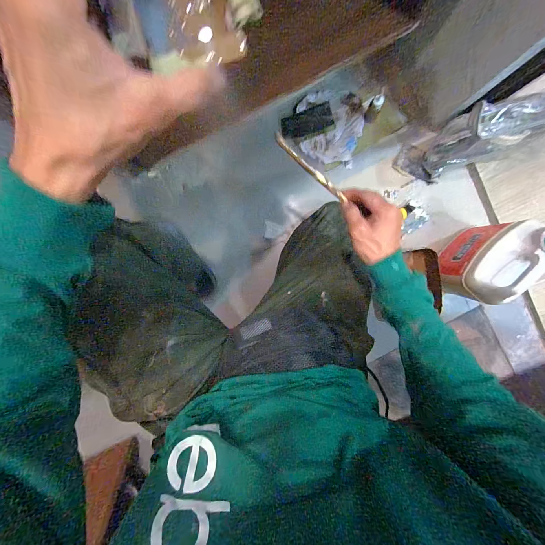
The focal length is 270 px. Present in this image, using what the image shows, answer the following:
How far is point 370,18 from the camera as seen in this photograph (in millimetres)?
563

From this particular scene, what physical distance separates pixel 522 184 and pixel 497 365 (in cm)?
46.2

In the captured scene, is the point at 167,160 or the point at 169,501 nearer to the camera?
the point at 169,501

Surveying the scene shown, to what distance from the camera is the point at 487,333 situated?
0.71m

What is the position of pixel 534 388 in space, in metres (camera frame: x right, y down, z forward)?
(0.674, 0.299, 0.695)

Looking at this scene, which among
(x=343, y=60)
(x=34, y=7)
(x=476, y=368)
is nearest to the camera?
(x=34, y=7)

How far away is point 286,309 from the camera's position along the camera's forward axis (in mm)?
463

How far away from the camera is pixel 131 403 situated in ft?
1.16

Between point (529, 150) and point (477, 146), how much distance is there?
103 mm

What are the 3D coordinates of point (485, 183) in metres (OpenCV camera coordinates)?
(0.520, -0.216, 0.661)

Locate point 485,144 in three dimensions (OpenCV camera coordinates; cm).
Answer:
(48.6, -29.2, 61.8)

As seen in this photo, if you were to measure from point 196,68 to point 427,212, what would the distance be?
67.9 centimetres

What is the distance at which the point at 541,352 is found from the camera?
691 mm

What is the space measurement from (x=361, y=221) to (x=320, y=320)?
7.09 inches

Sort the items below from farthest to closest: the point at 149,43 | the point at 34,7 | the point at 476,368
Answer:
1. the point at 476,368
2. the point at 149,43
3. the point at 34,7

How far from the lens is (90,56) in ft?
0.45

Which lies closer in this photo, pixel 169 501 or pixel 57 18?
pixel 57 18

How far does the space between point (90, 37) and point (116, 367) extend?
32.1 centimetres

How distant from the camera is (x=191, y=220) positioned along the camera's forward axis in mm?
733

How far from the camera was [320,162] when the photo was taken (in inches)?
27.74

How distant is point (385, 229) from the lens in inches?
14.25

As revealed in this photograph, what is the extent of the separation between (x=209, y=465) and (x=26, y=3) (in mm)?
356

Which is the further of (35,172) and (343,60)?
(343,60)
